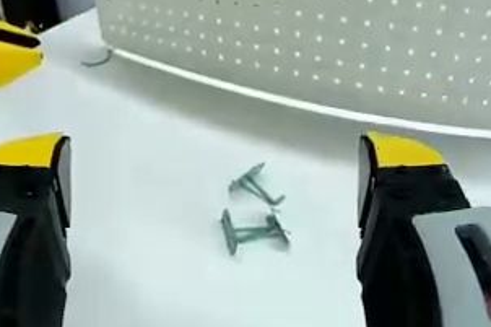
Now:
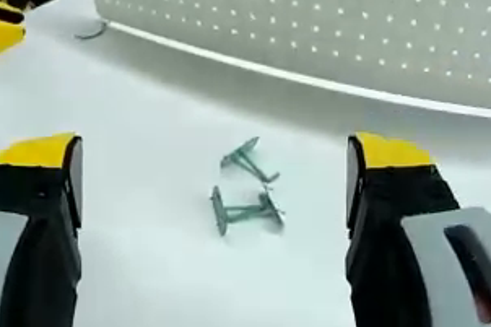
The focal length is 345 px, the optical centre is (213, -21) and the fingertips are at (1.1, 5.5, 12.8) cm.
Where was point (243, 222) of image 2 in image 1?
[251, 242]
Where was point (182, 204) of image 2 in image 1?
[191, 226]
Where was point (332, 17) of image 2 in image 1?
[333, 47]
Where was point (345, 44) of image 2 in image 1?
[346, 72]
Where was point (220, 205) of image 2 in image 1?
[230, 227]
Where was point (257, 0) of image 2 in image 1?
[261, 32]
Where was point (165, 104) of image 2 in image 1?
[170, 131]
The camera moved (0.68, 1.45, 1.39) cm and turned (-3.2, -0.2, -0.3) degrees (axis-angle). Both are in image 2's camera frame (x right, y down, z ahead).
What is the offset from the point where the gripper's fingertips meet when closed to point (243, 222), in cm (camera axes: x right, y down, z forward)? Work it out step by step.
In image 1: (251, 242)
Lens distortion: too large to triangulate
Depth by eye ≈ 21.9 cm
Right of the camera ≈ 2.3 cm
Down from the camera ≈ 19.0 cm
Offset = (right, down, depth) − fingertips = (2.3, 19.0, 21.9) − (1.1, 5.5, 12.8) = (1.2, 13.5, 9.1) cm
Between the fingers? no
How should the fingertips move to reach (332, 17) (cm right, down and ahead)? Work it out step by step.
In image 1: (333, 47)
Lens distortion: too large to triangulate
Depth by eye ≈ 34.1 cm
Right of the camera ≈ 12.3 cm
Down from the camera ≈ 3.9 cm
Offset = (right, down, depth) − fingertips = (12.3, 3.9, 34.1) − (1.1, 5.5, 12.8) = (11.2, -1.6, 21.3) cm
Between the fingers? no
